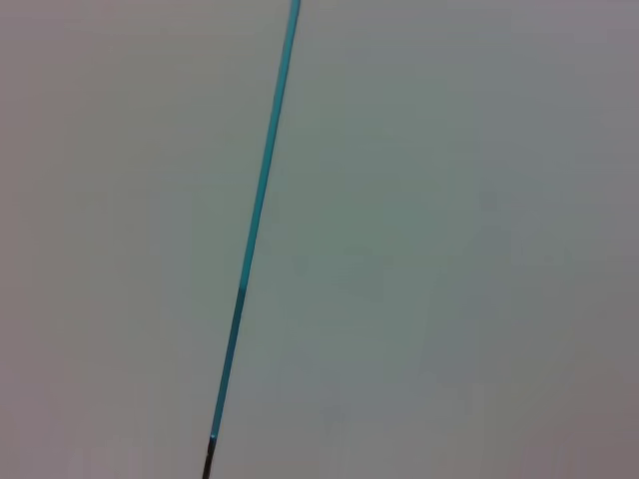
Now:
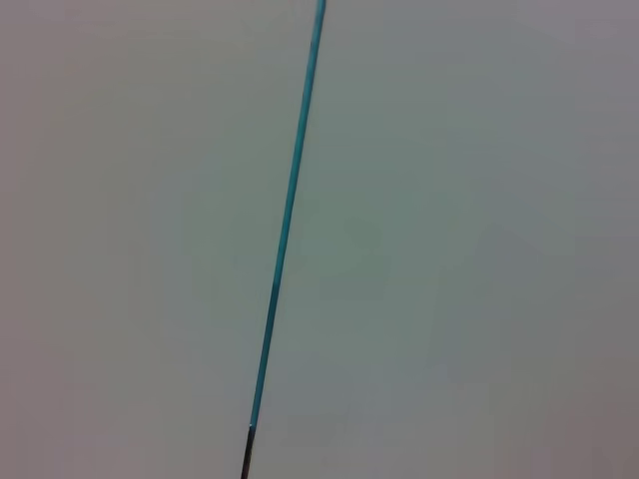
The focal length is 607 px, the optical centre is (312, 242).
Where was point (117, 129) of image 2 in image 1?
[83, 123]
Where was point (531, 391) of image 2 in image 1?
[501, 406]
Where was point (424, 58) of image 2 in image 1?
[401, 61]
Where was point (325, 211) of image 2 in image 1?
[296, 214]
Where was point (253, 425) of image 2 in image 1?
[214, 436]
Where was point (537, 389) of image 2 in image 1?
[508, 404]
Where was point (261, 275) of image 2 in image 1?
[227, 279]
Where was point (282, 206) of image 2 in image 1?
[251, 208]
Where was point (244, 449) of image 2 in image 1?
[205, 459]
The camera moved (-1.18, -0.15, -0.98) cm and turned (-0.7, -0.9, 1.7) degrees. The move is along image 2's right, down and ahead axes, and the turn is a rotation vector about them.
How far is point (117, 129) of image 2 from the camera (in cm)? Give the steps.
Same point in image 1: (83, 123)
Lens distortion: small
Without the rotation = (83, 123) rotated by (0.7, 0.9, -1.7) degrees = (90, 123)
Disparity in x = 90 - 117 = -27 px
Pixels from centre = 90 - 312 = -222 px
Depth = (focal length * move right - pixels from centre * move ahead) / disparity = (607 * (-1.18) - (-222) * (-0.98)) / (-27) = (-716.26 - 217.56) / (-27) = -933.82 / (-27) = 34.6 cm
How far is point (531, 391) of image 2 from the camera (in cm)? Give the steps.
Same point in image 1: (501, 406)
Lens distortion: small
Without the rotation = (501, 406) rotated by (0.7, 0.9, -1.7) degrees = (516, 393)
Disparity in x = 516 - 531 = -15 px
Pixels from centre = 516 - 312 = 204 px
Depth = (focal length * move right - pixels from centre * move ahead) / disparity = (607 * (-1.18) - 204 * (-0.98)) / (-15) = (-716.26 - (-199.92)) / (-15) = -516.34 / (-15) = 34.4 cm
